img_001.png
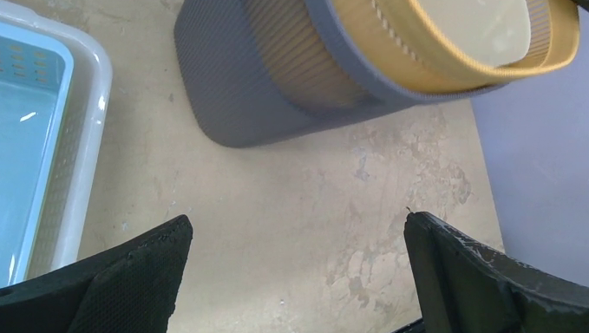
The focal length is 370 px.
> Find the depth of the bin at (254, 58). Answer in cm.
30.8cm
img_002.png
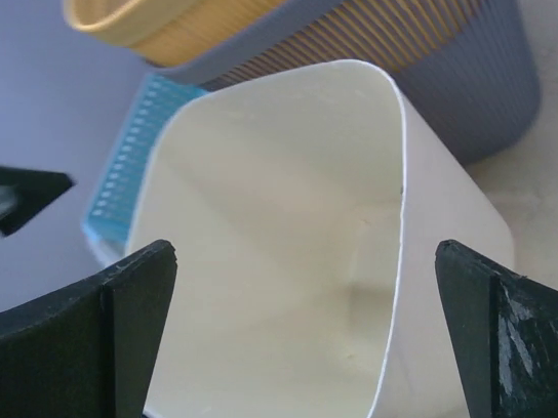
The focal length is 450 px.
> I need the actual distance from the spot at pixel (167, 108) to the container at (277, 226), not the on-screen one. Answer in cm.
36.7cm
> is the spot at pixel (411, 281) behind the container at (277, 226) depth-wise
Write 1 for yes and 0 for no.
0
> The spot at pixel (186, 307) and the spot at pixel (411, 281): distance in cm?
20.7cm
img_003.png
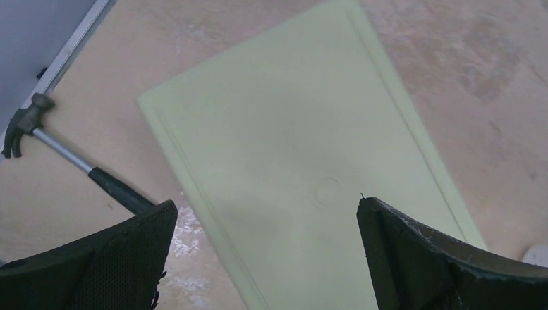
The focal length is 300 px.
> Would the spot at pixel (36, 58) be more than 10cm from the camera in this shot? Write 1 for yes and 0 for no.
1
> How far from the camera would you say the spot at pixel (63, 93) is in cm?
30.7cm
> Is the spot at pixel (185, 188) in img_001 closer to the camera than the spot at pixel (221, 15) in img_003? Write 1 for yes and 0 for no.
0
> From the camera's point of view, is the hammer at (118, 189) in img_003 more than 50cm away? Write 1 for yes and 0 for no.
0
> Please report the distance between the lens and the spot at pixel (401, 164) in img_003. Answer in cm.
23.3cm
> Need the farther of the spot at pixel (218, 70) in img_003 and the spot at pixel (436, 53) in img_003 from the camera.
the spot at pixel (436, 53) in img_003
